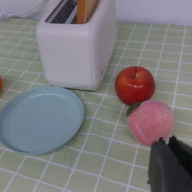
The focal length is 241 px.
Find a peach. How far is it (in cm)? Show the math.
Location: (150, 121)
Edge pixels: (132, 132), (172, 111)
Span in pixels = √((172 - 132)² + (132 - 111)²) = 45 px
Actual span ≈ 7.7 cm
Depth = focal length × actual span / span in pixels = 241 × 7.7 / 45 = 41.2 cm
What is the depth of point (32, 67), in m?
0.676
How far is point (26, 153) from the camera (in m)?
0.458
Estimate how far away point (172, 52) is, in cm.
64.0
